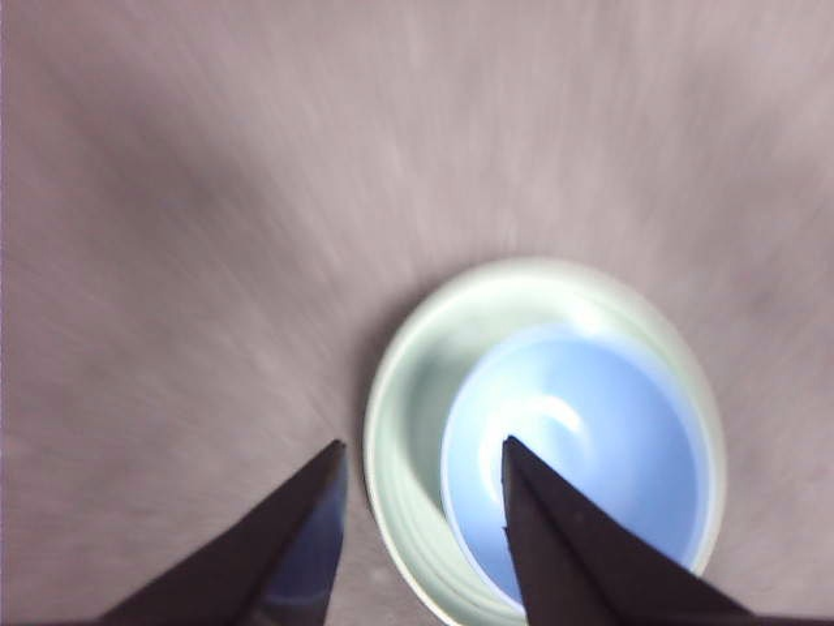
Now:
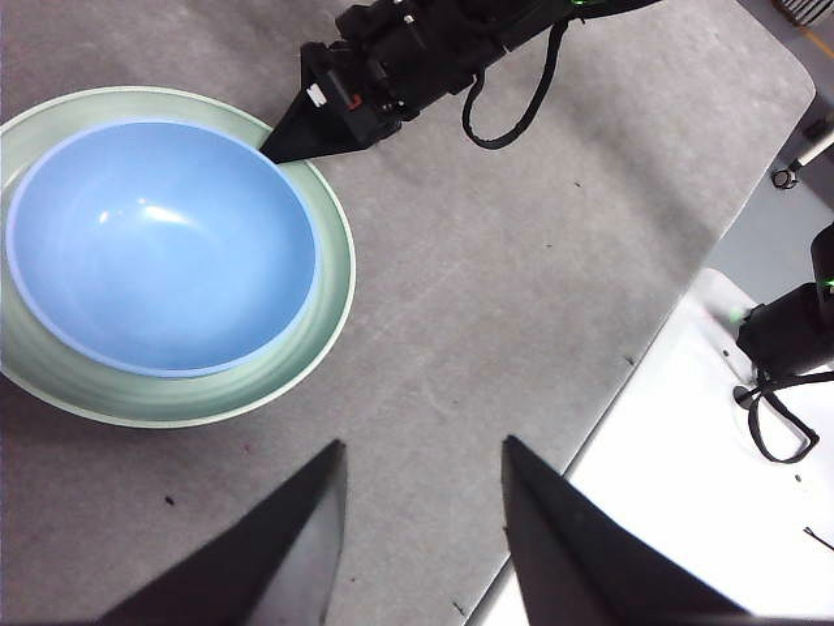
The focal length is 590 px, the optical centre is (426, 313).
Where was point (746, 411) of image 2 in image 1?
out of view
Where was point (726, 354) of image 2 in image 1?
out of view
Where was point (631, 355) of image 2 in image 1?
out of view
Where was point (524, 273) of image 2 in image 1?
out of view
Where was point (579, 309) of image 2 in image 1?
out of view
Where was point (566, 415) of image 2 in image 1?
out of view
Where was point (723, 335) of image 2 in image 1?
out of view
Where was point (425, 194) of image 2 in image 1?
hidden
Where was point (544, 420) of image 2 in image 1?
out of view
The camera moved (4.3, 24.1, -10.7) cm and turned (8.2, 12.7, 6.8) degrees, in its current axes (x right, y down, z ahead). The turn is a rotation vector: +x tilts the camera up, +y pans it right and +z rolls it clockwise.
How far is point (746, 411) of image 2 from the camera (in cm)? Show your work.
In image 1: out of view, so can't triangulate
Depth by eye ≈ 46.4 cm
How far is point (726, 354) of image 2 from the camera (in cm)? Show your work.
In image 1: out of view, so can't triangulate
Depth by eye ≈ 48.5 cm
